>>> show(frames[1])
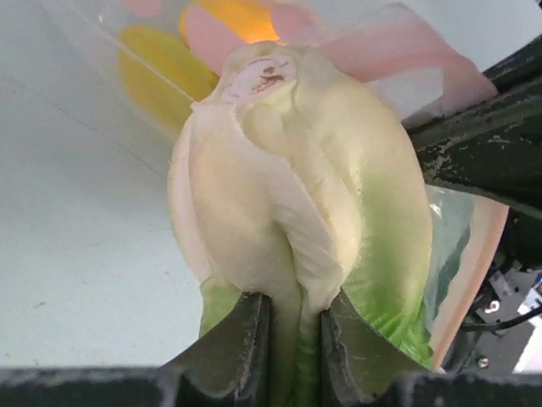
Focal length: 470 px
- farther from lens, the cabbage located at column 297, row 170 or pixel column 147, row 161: pixel column 147, row 161
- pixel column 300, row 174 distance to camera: 11.4 cm
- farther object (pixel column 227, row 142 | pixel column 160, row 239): pixel column 160, row 239
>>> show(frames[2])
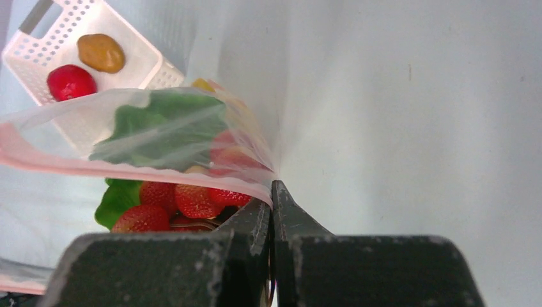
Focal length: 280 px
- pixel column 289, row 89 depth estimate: 44.9 cm
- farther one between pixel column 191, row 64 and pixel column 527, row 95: pixel column 191, row 64
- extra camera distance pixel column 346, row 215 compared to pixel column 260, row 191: 28.0 cm
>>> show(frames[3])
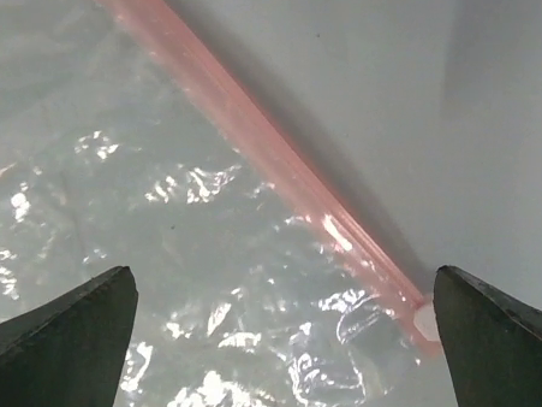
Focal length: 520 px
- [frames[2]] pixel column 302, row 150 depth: 43.2 cm
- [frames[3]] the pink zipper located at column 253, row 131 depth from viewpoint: 18.5 cm
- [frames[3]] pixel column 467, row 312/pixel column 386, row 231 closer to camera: pixel column 467, row 312
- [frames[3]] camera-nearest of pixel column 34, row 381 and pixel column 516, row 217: pixel column 34, row 381
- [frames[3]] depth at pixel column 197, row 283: 20.3 cm
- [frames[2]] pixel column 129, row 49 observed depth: 53.5 cm
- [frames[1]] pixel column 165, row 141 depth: 36.1 cm
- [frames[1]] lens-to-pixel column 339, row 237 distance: 11.7 cm
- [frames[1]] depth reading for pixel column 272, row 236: 11.8 cm
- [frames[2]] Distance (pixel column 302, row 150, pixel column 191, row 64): 26.2 cm
